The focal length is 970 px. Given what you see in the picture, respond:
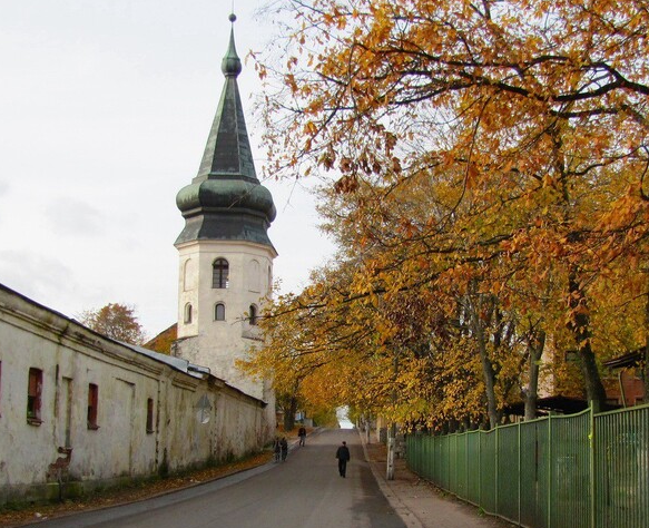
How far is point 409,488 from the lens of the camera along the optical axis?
30.8 metres

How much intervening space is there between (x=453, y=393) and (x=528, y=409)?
5.12m

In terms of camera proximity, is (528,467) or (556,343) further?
(556,343)

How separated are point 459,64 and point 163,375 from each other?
28.4 metres

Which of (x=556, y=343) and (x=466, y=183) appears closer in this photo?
(x=466, y=183)

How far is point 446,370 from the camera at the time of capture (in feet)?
95.2

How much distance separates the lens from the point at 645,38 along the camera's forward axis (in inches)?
395

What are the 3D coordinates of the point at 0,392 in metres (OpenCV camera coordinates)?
(-6.70, 2.66, 20.19)

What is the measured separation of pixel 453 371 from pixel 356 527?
11971mm

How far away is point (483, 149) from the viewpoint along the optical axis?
11836 mm

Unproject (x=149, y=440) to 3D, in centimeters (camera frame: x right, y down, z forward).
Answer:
(-602, 608, 3352)

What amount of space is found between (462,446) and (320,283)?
10537mm

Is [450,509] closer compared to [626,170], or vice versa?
[626,170]

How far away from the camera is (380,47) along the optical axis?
9.10 m

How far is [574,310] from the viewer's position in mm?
10659

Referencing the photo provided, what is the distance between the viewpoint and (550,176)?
11.5 metres

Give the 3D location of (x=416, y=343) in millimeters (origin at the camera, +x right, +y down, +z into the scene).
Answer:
(3087, 2658, 32273)

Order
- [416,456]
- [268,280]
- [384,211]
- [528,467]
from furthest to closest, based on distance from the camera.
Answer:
[268,280] → [416,456] → [528,467] → [384,211]

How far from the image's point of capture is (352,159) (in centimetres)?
978

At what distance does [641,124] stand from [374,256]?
414cm

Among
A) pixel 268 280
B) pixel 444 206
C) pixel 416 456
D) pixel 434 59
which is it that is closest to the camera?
pixel 434 59

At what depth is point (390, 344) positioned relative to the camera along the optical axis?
3118cm

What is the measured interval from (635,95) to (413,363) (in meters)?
20.7
